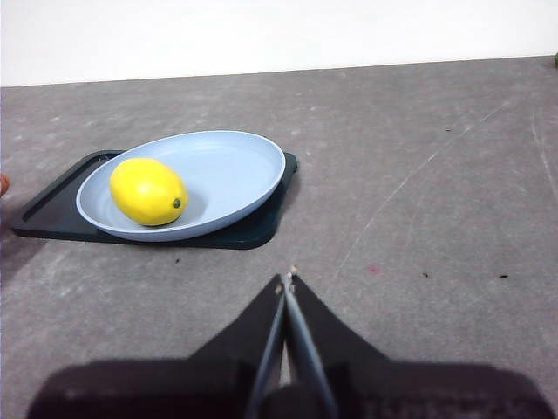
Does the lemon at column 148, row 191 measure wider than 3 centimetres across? Yep
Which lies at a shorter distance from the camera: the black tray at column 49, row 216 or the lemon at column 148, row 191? The lemon
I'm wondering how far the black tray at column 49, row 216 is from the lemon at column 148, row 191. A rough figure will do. About 14 centimetres
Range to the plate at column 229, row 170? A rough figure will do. About 42 centimetres
